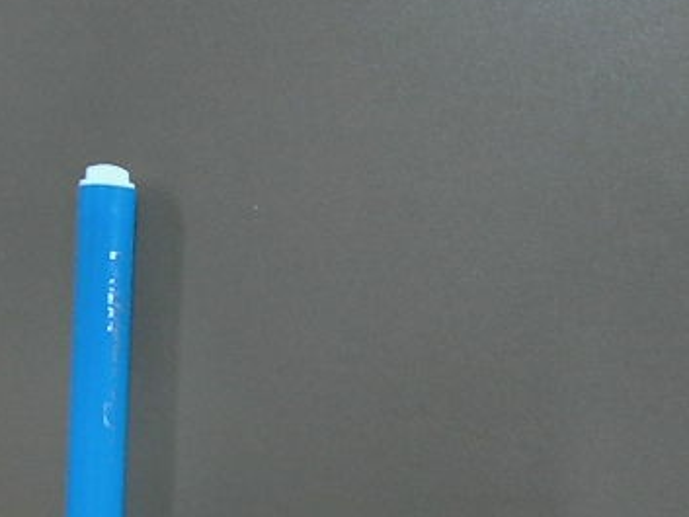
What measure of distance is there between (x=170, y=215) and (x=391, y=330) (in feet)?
0.230

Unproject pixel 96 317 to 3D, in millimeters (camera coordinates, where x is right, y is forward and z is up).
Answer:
(-66, 241, -16)

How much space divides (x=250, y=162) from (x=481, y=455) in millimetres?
101

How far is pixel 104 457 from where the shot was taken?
0.240m

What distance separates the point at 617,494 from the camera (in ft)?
0.770

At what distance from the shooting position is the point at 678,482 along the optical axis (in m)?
0.233

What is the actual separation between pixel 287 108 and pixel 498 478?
0.116m

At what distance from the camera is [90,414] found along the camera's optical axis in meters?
0.240

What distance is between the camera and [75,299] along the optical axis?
0.245 m

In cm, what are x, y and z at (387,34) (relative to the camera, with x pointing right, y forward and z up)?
(1.2, 25.1, 6.3)

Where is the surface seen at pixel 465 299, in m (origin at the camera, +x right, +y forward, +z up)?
(0.032, 0.243, -0.011)

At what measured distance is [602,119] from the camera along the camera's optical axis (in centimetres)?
24.2

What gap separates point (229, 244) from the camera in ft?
0.825

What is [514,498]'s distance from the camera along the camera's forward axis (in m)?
0.238

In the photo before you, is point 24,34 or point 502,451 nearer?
point 502,451

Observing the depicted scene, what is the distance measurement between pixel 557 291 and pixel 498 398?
0.106 feet

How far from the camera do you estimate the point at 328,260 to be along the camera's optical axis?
248 millimetres

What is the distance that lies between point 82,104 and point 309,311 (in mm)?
90

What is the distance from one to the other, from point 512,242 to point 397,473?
6.9 cm

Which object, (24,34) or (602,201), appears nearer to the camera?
(602,201)
